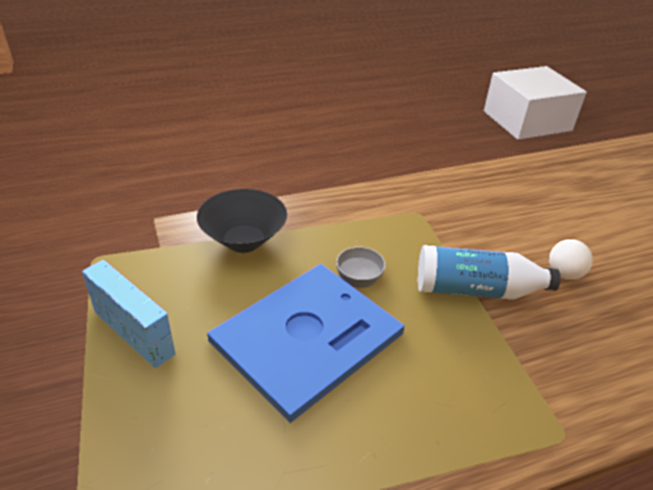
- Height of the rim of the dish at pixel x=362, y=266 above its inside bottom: 1.6 cm
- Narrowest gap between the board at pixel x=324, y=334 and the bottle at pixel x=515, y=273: 6.2 cm
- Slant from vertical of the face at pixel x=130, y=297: 90°
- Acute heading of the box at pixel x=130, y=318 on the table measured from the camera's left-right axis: 41°
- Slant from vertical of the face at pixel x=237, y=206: 38°
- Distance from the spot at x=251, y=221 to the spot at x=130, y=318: 27.4 cm
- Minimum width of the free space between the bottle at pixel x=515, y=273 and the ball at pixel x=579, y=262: 1.9 cm
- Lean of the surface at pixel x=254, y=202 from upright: 37°
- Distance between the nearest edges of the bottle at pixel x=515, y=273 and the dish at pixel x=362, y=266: 4.8 cm
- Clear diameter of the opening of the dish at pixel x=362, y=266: 6.5 cm
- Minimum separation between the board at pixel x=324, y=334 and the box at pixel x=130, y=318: 4.1 cm
